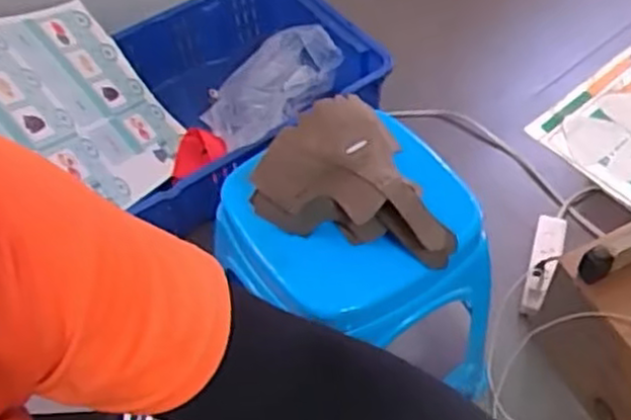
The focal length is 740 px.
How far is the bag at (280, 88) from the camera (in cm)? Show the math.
Edges: (209, 129), (332, 38)
Actual span ≈ 34.5 cm
Apparent span = sqrt((332 - 209)^2 + (129 - 38)^2) = 153 px
Depth = focal length * actual span / apparent span = 740 * 34.5 / 153 = 166.9 cm
